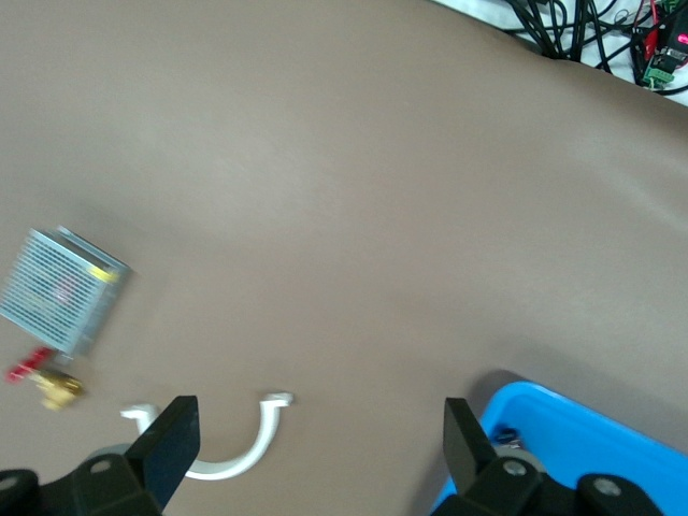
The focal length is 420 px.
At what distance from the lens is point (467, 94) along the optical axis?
469 millimetres

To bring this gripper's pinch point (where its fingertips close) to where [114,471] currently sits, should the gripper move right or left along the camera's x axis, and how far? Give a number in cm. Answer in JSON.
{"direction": "left", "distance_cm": 4.7}

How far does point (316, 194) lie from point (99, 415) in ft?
1.281

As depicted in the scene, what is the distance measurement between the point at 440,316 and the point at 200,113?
370mm

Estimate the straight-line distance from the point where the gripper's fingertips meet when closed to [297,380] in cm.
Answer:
34.8

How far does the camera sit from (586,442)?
0.477 metres

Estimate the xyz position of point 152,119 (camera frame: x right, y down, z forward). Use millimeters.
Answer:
(-234, -171, 497)

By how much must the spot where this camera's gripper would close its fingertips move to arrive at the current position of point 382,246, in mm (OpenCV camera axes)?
(51, -81, 320)

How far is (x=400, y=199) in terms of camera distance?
480 mm

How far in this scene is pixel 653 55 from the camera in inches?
17.86

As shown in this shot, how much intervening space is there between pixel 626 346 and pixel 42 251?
67.9cm

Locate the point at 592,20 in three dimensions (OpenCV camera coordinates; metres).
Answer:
(0.272, -0.268, 0.457)

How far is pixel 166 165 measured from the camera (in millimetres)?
498

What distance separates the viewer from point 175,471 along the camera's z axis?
131 millimetres

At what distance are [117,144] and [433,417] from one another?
0.501m

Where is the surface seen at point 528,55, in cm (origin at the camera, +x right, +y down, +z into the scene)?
(20.2, -23.2, 46.2)

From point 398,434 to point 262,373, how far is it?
178mm

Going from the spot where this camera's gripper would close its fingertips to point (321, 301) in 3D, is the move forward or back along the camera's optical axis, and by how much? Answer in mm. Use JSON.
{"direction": "forward", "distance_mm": 329}

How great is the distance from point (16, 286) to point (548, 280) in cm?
61.7

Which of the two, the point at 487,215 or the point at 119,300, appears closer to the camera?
the point at 487,215

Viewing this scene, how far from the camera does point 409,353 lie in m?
0.489

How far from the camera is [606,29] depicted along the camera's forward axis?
0.459 metres

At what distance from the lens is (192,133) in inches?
19.45

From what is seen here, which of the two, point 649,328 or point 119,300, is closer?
point 649,328
